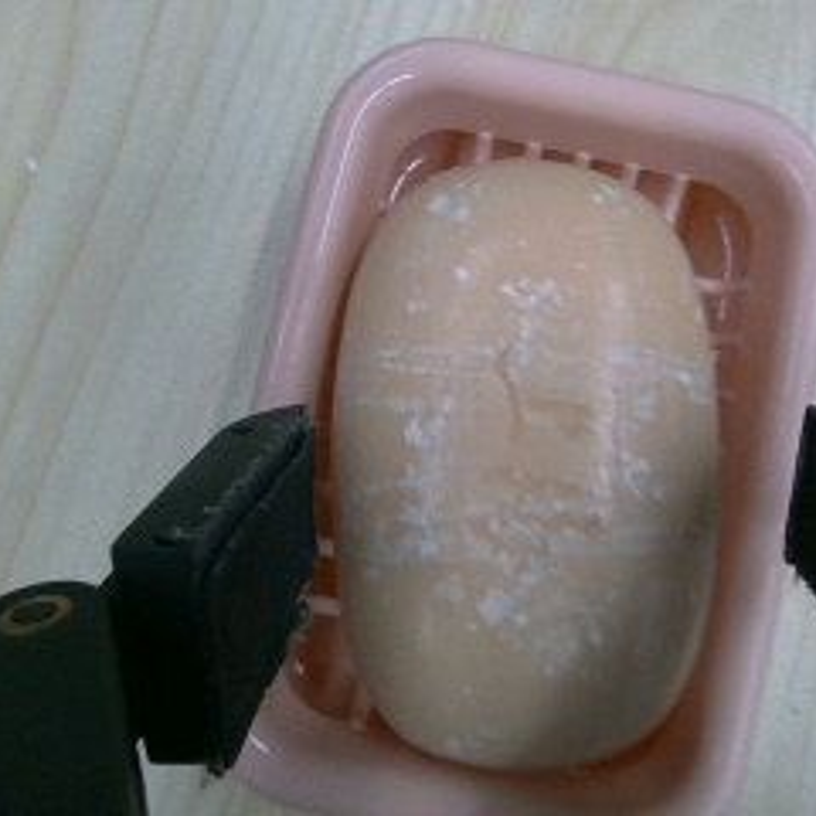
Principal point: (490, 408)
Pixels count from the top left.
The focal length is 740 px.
[request] In centimetres, what is the displacement from the camera's optical center to the soap bar? Use the axes x right, y up, z backward.
[reply] (0.5, -0.4, -10.1)
